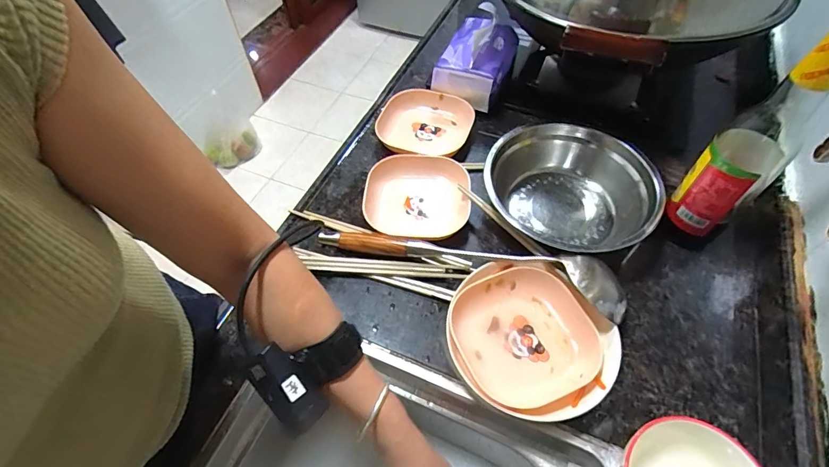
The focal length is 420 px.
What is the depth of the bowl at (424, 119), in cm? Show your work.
Opposite edges: (376, 119), (473, 127)
Physical size ≈ 14.9 cm
Apparent size = √((473 - 376)² + (127 - 119)²) = 97 px
Distance = focal length × physical size / apparent size = 420 × 14.9 / 97 = 64.5 cm
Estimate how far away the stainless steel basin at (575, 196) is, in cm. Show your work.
Opposite edges: (485, 189), (665, 189)
Physical size ≈ 23.1 cm
Apparent size = 665 - 485 = 180 px
Distance = focal length × physical size / apparent size = 420 × 23.1 / 180 = 53.9 cm
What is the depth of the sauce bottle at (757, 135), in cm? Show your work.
Opposite edges: (672, 223), (828, 79)
Physical size ≈ 21.0 cm
Apparent size = √((828 - 672)² + (223 - 79)²) = 212 px
Distance = focal length × physical size / apparent size = 420 × 21.0 / 212 = 41.6 cm
